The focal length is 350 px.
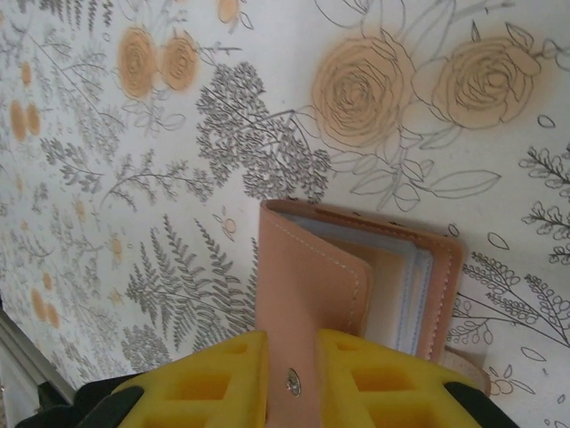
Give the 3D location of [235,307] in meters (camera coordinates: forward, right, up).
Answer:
(0.189, -0.028, -0.051)

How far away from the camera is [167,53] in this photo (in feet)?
0.614

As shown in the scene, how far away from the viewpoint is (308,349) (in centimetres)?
11.0

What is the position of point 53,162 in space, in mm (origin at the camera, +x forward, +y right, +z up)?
(301, -205, 45)

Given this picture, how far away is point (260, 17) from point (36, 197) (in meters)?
0.313

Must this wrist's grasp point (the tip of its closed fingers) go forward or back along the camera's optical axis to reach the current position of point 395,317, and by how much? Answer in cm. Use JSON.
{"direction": "forward", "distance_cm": 2.7}

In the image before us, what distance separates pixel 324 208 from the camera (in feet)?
0.472

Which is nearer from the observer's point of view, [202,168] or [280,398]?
[280,398]

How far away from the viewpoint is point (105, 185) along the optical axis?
0.253 meters

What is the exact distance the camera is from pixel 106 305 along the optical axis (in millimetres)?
285

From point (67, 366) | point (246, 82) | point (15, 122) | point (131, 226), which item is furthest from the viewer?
point (67, 366)

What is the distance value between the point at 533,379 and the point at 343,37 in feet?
0.433

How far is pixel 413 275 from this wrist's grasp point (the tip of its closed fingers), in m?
0.050

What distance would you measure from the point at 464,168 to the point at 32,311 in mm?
488

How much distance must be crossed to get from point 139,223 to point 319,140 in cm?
15.0

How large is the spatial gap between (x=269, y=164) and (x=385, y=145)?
0.179ft

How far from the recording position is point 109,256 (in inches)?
10.52

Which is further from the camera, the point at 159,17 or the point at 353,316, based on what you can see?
the point at 159,17

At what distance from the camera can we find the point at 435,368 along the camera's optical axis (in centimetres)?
6.8

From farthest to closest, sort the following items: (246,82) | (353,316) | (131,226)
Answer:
(131,226), (246,82), (353,316)

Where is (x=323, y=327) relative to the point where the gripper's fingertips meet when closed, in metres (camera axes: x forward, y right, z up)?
(0.009, 0.009, 0.002)

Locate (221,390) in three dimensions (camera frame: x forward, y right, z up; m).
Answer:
(0.071, -0.014, -0.036)

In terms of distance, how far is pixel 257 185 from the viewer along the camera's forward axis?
16.4 cm

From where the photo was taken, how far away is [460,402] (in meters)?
0.057

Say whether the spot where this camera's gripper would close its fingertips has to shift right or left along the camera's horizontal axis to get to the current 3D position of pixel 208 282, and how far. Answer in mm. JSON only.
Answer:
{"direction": "left", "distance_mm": 46}
